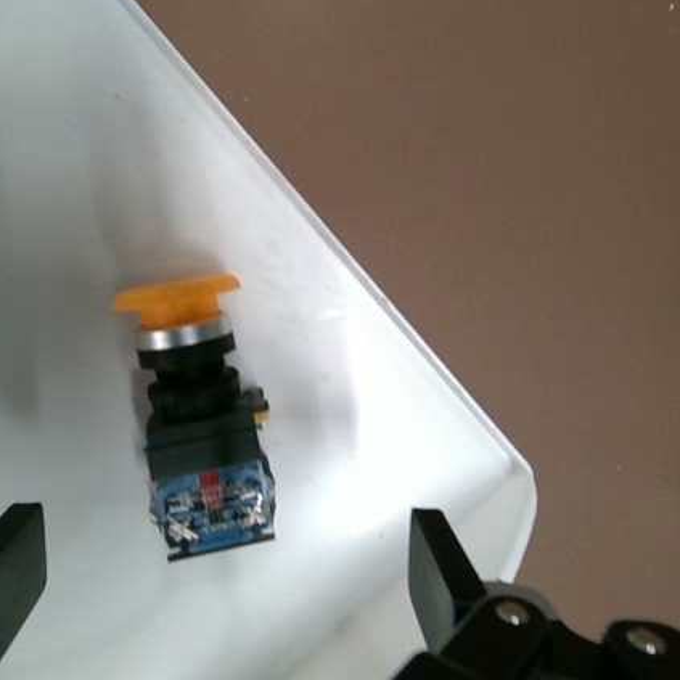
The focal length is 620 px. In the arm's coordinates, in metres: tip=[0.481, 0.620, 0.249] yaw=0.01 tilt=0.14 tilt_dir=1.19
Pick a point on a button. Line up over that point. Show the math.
Button: at (195, 417)
Spot straight below the gripper: (233, 501)
Error right in the picture ≈ -0.011 m
Error up in the picture ≈ 0.025 m
Picture right, in the arm's axes = (cos(yaw), sin(yaw)) = (cos(0.01), sin(0.01)) = (1.000, 0.010)
Picture up, in the arm's axes = (-sin(yaw), cos(yaw)) = (-0.010, 1.000)
Move = error right · picture right + error up · picture up = -0.011 · (1.000, 0.010) + 0.025 · (-0.010, 1.000) = (-0.011, 0.025) m
New position = tip + move = (0.481, 0.620) + (-0.011, 0.025) = (0.470, 0.645) m
Distance to move = √((-0.011)² + 0.025²) = 0.027 m
Lined up before moving (within 0.02 m)? 0.027 ≥ 0.02, so no
